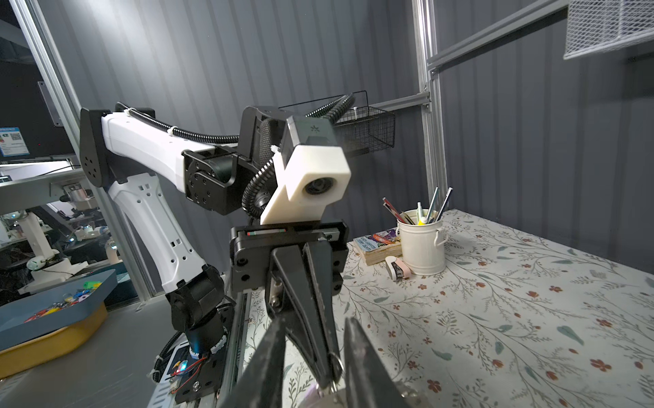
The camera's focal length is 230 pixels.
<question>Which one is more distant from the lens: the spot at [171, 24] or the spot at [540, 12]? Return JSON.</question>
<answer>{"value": "spot at [171, 24]"}</answer>
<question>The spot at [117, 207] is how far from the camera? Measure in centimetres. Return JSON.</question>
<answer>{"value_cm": 64.0}</answer>
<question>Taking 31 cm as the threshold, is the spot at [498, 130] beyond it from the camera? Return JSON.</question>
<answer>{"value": true}</answer>
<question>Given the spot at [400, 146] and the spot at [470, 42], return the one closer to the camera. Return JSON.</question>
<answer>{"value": "spot at [470, 42]"}</answer>
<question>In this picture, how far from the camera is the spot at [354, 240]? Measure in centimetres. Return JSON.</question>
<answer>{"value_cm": 70.2}</answer>
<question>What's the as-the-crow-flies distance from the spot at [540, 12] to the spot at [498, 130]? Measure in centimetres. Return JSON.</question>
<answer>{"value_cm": 23.6}</answer>
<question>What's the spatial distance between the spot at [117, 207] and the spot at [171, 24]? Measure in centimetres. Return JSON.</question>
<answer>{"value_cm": 48.8}</answer>
